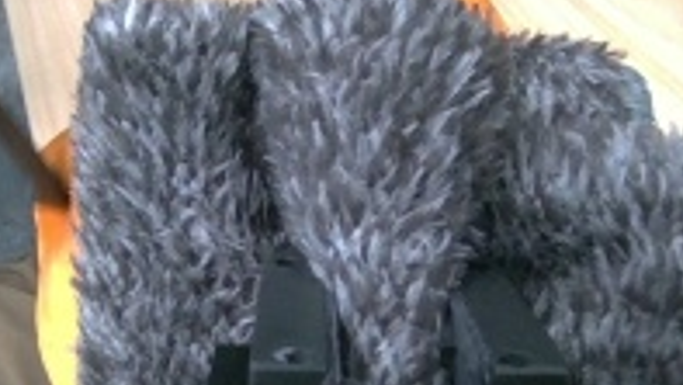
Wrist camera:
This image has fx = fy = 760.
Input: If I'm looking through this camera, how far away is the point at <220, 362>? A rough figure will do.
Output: about 0.08 m
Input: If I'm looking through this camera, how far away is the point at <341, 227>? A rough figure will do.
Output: about 0.09 m
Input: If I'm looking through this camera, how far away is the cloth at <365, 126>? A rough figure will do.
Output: about 0.09 m
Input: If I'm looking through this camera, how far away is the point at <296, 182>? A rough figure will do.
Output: about 0.09 m
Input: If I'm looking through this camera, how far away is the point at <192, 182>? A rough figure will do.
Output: about 0.10 m
